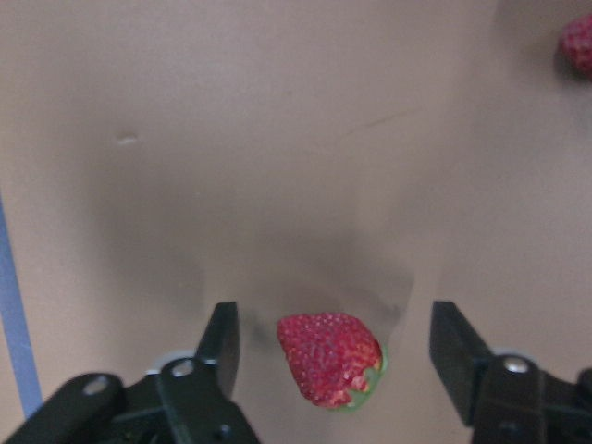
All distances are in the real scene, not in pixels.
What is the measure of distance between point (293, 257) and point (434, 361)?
6.3 centimetres

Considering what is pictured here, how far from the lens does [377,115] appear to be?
12.9 cm

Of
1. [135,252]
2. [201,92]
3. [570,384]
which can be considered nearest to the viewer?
[570,384]

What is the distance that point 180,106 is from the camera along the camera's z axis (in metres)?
0.13

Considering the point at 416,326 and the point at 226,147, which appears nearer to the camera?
the point at 226,147

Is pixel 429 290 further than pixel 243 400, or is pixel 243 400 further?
pixel 243 400

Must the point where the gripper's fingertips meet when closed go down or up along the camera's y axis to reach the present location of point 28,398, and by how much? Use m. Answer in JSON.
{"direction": "down", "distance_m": 0.036}

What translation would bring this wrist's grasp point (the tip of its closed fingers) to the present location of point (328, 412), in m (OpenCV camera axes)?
(-0.001, 0.040, 0.018)

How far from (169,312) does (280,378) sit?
5.1cm

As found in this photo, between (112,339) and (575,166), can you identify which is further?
(112,339)

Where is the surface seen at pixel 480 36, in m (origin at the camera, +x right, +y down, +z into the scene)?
(0.049, -0.051, 0.119)

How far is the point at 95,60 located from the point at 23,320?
10.4cm

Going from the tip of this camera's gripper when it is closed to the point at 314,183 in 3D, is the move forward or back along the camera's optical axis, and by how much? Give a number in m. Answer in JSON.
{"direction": "back", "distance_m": 0.021}

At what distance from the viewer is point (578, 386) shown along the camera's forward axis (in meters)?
0.11

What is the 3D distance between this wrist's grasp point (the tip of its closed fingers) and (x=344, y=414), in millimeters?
46

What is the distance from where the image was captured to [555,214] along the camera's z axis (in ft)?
0.46

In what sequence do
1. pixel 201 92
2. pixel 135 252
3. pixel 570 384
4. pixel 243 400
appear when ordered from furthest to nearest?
pixel 243 400
pixel 135 252
pixel 201 92
pixel 570 384

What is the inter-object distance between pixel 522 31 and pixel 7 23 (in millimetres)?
144

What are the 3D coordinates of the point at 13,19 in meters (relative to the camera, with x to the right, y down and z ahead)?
(-0.082, -0.057, 0.122)

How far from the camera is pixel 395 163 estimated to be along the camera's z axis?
134mm

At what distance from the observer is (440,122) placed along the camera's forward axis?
12.9cm

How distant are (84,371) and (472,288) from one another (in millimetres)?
153

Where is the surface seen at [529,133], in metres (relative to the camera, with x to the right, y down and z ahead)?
(0.068, -0.026, 0.129)

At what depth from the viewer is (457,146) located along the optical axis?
132mm

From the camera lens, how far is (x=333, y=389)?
135 millimetres

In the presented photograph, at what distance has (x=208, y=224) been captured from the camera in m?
0.14

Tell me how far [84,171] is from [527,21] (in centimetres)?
13.9
